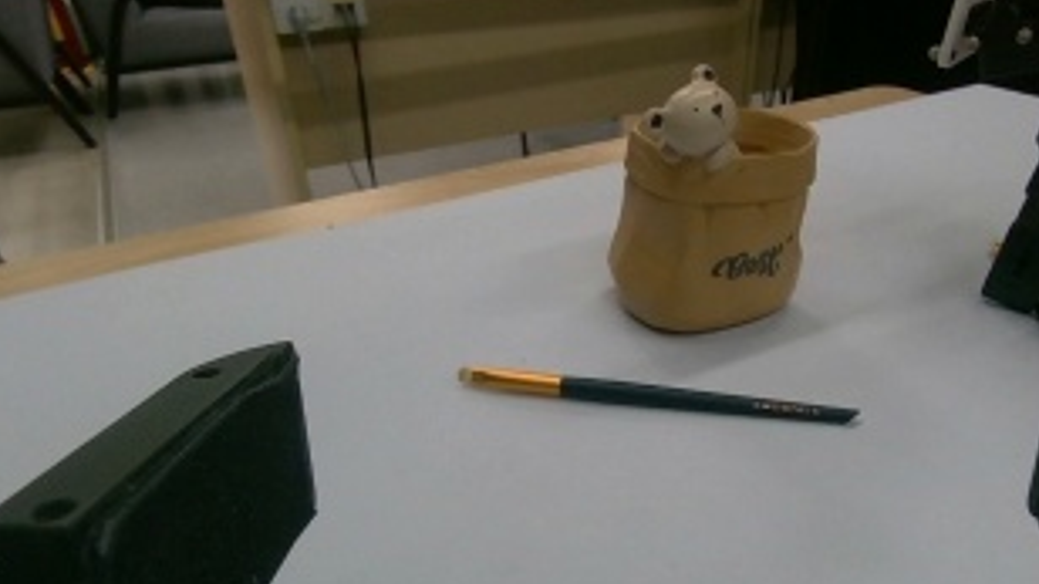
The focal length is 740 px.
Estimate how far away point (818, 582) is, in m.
0.208
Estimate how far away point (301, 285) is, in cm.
35.6
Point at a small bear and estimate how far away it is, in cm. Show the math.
Position in the image: (689, 126)
Edges: (667, 158), (731, 98)
Size in pixels = sqrt((731 - 667)^2 + (158 - 98)^2) = 88 px
Actual size ≈ 3.1 cm
Distance = focal length * actual size / size in pixels = 740 * 3.1 / 88 = 26.1 cm
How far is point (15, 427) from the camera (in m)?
0.267
